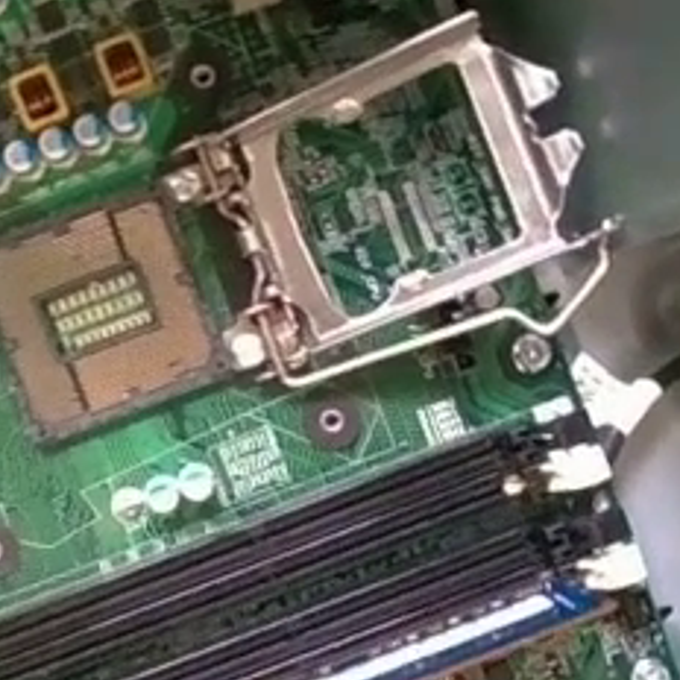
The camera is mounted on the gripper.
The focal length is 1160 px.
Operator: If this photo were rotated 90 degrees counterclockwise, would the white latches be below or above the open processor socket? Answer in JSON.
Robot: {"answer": "above"}
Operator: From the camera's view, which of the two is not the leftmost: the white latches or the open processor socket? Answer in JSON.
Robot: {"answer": "the white latches"}
